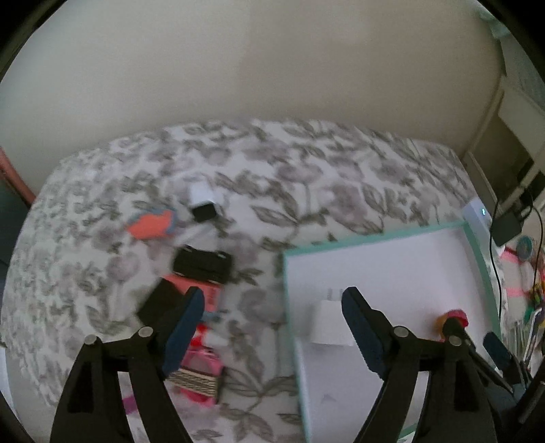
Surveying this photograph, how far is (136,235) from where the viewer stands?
0.24m

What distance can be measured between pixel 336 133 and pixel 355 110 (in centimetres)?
10.1

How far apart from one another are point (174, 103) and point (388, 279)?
1.724 feet

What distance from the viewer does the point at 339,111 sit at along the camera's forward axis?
37.6cm

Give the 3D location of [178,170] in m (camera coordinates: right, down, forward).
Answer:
(-0.155, -0.107, 0.314)

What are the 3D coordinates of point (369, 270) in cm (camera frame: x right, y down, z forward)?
(11.1, 4.1, 21.8)

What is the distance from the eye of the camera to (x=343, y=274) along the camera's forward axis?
21.8 centimetres

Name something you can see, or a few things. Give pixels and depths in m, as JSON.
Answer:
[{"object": "black-and-white block", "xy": [202, 205], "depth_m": 0.226}, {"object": "black case", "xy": [202, 264], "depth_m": 0.209}, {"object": "orange toy", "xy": [151, 225], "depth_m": 0.243}]

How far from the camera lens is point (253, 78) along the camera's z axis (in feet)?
1.09

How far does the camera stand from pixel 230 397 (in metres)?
0.16

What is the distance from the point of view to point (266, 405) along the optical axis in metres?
0.16

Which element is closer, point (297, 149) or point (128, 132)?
point (297, 149)

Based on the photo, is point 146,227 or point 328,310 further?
point 146,227

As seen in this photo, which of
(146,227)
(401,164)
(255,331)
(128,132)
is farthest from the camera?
(128,132)

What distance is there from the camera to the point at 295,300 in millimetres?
207

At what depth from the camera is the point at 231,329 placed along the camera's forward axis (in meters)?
0.20

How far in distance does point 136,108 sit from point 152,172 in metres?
0.24

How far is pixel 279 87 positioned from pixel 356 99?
163 millimetres
